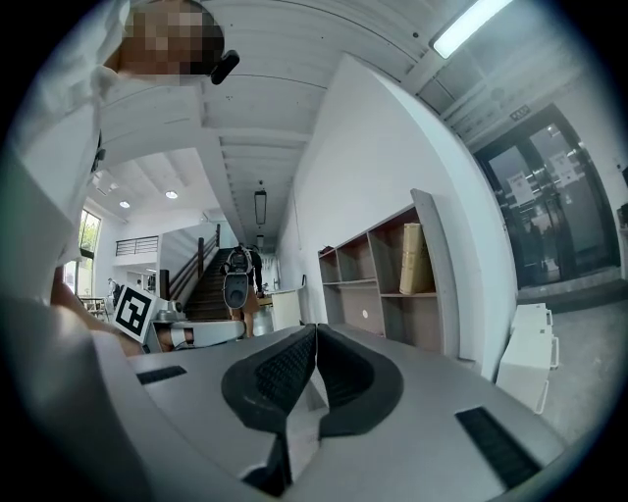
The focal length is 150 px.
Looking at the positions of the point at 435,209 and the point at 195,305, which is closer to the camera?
the point at 435,209

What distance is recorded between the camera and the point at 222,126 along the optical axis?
1.165 meters

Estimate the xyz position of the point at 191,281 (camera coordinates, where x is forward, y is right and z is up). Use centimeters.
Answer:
(327.9, -337.0, -85.0)

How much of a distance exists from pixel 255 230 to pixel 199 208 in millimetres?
3769

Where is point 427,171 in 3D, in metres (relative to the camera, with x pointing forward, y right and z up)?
(0.450, 0.426, 0.306)

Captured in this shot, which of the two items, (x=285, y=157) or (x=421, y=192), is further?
(x=285, y=157)

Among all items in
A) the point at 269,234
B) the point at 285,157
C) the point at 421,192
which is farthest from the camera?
the point at 269,234

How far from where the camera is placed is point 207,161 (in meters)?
1.478

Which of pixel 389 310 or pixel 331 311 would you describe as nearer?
pixel 389 310

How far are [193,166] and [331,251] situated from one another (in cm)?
524.2

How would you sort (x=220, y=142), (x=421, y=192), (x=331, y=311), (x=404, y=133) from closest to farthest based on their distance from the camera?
(x=421, y=192)
(x=404, y=133)
(x=331, y=311)
(x=220, y=142)

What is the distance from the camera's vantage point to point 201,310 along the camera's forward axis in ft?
9.662

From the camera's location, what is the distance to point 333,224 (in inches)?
47.72

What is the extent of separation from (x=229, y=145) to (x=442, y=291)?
2471mm

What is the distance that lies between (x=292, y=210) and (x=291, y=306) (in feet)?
5.398

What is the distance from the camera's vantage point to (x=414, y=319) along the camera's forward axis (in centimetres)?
53.9

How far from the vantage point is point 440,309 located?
0.333 meters

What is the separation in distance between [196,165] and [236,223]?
2.564 meters

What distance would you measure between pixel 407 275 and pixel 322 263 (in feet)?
2.643

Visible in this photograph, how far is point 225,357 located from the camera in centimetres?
5.3

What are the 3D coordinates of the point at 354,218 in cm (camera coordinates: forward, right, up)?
(93.5, 25.0, 21.1)

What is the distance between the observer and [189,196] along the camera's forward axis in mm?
4580

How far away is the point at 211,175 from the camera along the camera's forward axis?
1730 millimetres
